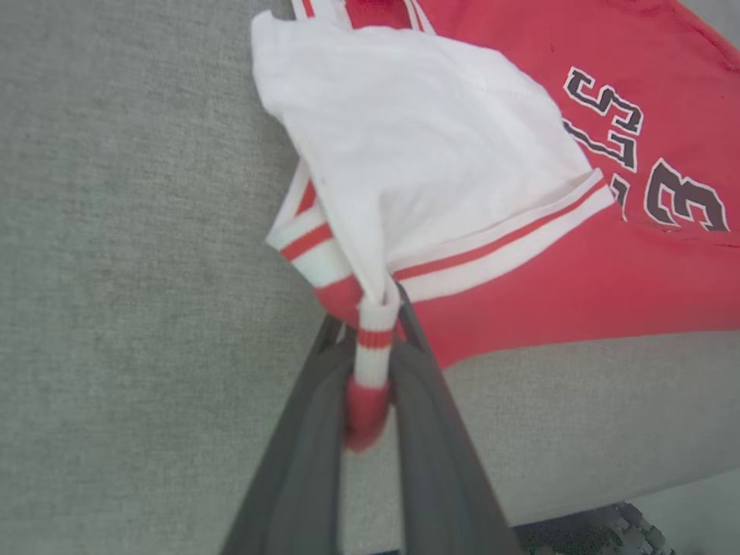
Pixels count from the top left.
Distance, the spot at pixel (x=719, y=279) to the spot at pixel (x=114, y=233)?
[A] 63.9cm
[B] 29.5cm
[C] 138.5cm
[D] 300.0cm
[B] 29.5cm

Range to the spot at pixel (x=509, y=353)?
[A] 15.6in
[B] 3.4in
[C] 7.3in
[C] 7.3in

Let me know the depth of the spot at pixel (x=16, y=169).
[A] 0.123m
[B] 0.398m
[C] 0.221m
[A] 0.123m

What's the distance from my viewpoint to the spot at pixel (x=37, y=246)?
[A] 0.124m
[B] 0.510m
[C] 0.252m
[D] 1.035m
[A] 0.124m

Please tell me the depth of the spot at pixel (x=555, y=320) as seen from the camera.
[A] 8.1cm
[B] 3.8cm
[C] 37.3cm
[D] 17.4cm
[D] 17.4cm

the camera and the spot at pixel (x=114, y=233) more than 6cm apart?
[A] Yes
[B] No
[A] Yes

